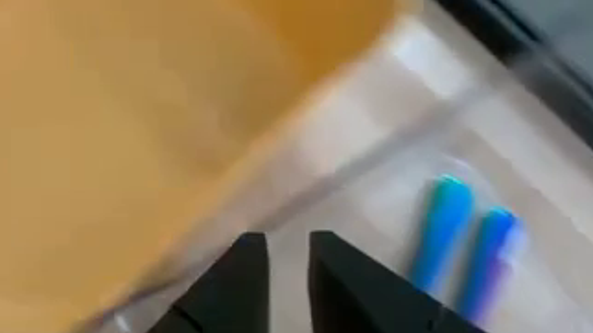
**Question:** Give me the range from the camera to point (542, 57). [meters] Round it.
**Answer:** 0.36

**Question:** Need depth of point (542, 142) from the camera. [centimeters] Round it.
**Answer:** 35

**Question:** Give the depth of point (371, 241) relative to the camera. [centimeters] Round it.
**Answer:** 28

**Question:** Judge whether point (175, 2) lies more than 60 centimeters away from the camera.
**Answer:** no

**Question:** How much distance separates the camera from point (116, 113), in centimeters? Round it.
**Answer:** 25

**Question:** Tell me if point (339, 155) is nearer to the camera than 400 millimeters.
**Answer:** yes

